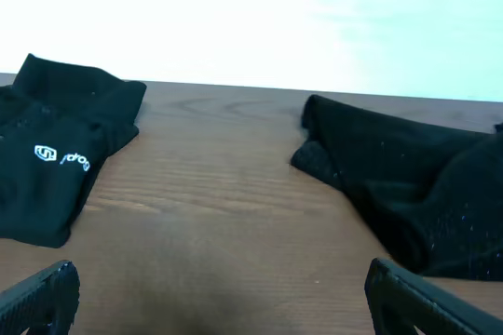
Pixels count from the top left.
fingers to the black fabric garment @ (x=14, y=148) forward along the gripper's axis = 22.9 centimetres.
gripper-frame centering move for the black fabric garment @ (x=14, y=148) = 21.9 centimetres to the left; 5.1 centimetres down.
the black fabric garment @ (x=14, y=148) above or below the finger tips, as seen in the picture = Above.
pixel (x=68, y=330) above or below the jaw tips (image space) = Below.
